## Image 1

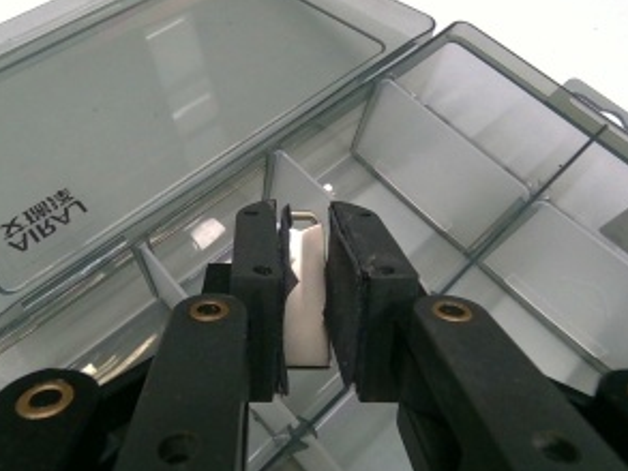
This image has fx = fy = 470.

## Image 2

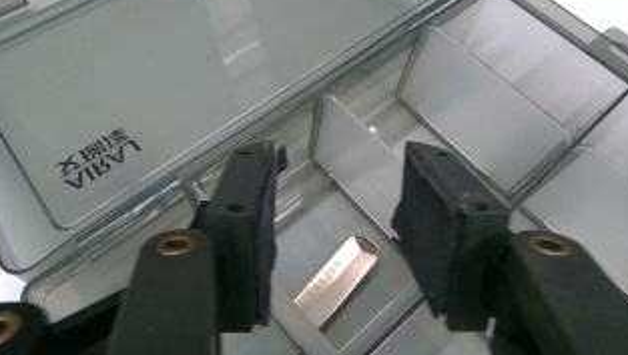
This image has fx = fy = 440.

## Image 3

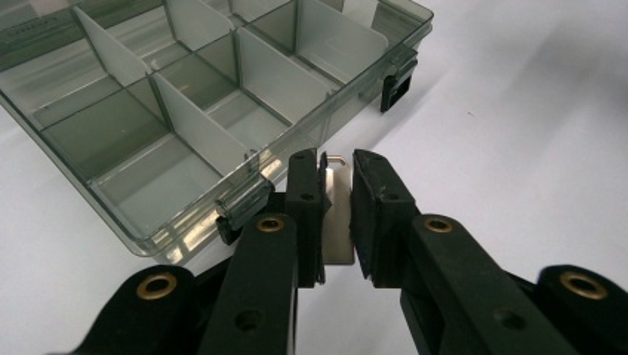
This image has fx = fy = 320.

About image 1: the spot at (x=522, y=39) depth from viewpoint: 0.248 m
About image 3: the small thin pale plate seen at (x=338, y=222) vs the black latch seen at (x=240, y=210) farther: the black latch
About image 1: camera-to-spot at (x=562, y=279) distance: 0.155 m
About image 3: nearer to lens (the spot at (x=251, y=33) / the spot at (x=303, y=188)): the spot at (x=303, y=188)
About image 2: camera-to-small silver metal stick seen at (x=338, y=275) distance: 0.147 m
